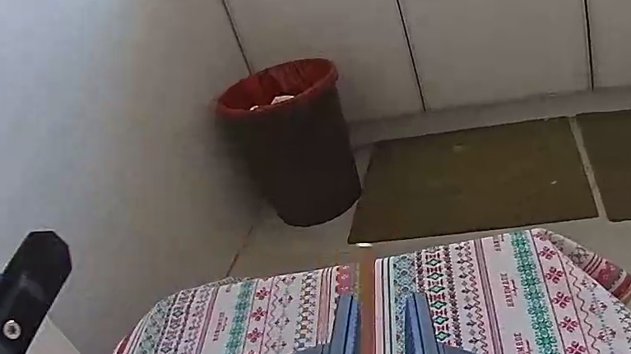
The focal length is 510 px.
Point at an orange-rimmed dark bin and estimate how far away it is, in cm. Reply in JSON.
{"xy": [281, 114], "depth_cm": 92.9}
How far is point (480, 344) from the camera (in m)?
0.429
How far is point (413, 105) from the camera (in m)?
1.198
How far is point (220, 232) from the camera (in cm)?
100.9
